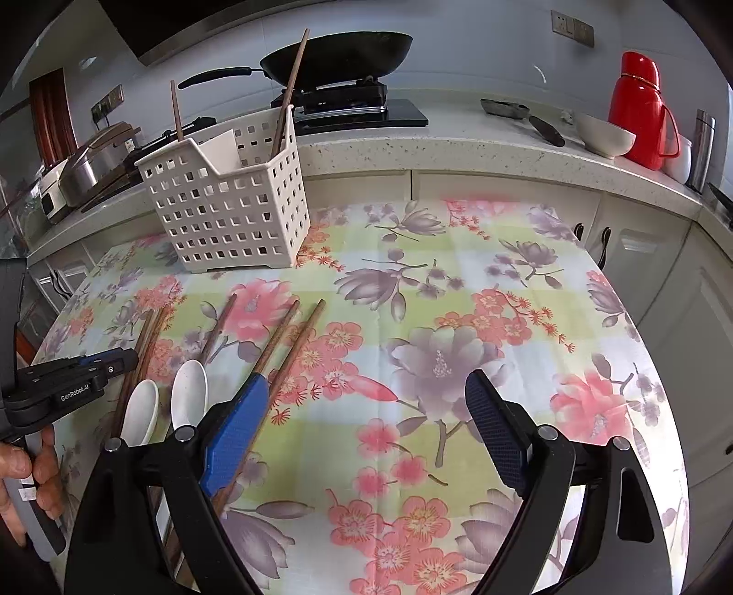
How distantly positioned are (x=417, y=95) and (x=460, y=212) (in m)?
0.61

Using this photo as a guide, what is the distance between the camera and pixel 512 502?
0.11 meters

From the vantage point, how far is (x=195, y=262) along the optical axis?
26.8cm

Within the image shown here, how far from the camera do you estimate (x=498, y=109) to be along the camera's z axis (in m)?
0.44

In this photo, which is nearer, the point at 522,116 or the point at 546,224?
the point at 546,224

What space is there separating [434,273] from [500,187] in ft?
0.55

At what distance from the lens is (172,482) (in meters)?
0.05

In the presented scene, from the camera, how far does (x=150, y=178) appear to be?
0.19 metres

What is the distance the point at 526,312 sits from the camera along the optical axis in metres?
0.20

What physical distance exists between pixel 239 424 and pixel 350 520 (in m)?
0.09

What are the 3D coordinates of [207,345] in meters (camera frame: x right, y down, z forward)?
(-0.130, 0.034, 0.200)

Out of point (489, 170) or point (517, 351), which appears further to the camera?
point (489, 170)

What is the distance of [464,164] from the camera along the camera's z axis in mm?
274

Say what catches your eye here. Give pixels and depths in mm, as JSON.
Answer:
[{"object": "cream perforated utensil basket", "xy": [229, 215], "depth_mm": 225}, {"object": "table", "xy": [458, 284], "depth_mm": 235}]

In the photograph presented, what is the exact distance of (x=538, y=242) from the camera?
10.82 inches

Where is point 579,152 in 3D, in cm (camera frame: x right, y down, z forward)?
(28.1, -20.0, 25.6)

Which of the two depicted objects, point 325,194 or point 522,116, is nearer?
point 325,194

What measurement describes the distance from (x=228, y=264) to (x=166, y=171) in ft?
0.40
